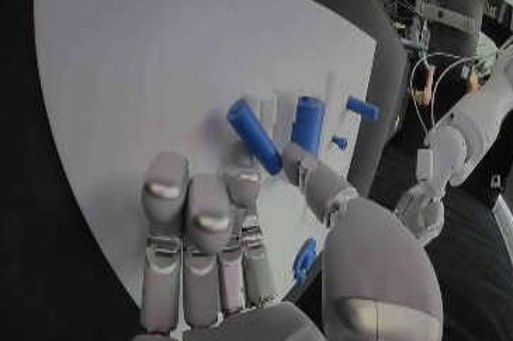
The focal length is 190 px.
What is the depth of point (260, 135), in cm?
11.7
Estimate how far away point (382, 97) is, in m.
0.404
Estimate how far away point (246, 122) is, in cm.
10.7
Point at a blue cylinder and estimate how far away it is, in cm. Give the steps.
Position in the image: (307, 129)
Opposite edges: (294, 123), (321, 127)
Span in pixels = √((321 - 294)² + (127 - 123)²) = 27 px
Actual span ≈ 2.2 cm
Depth = focal length · actual span / span in pixels = 190 · 2.2 / 27 = 15.5 cm
